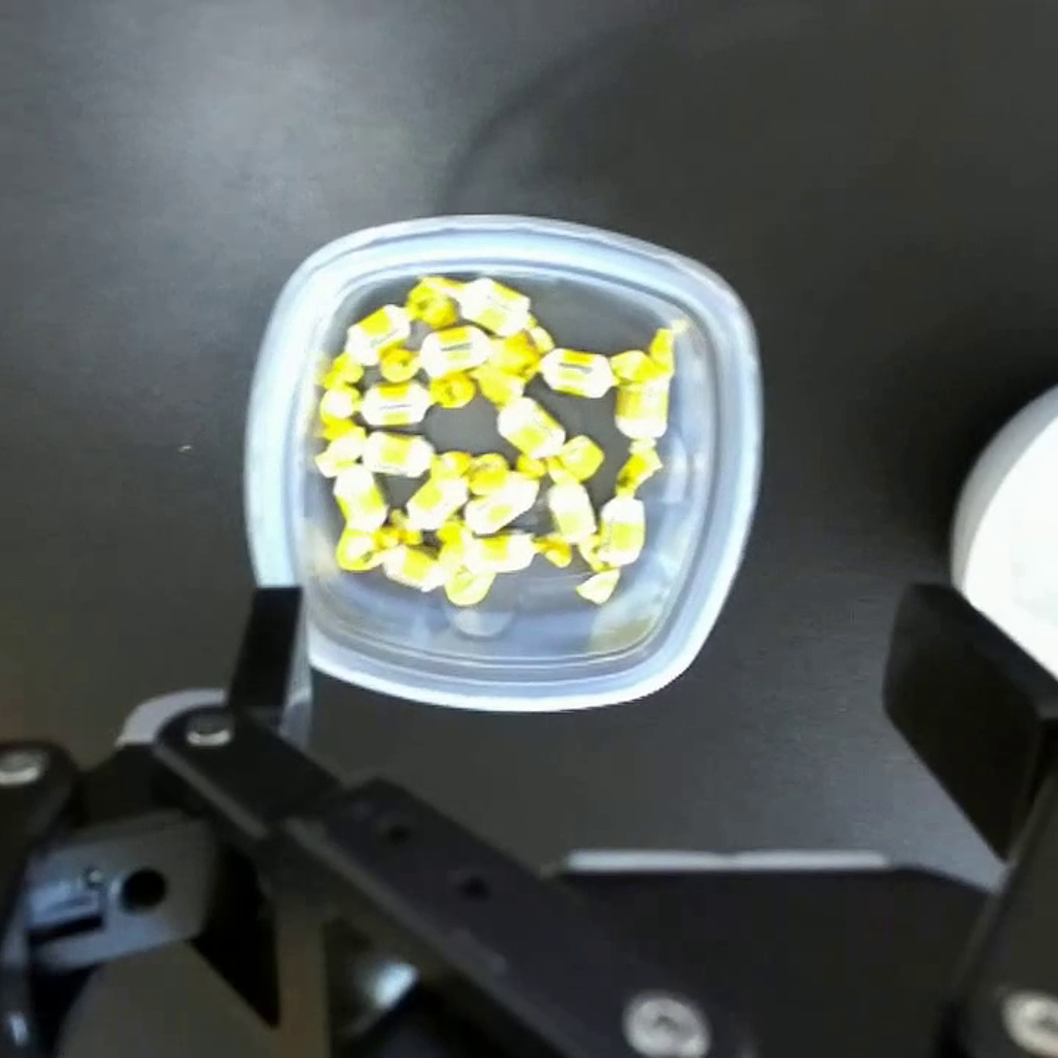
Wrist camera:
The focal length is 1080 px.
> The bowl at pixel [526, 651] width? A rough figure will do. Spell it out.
Twenty centimetres
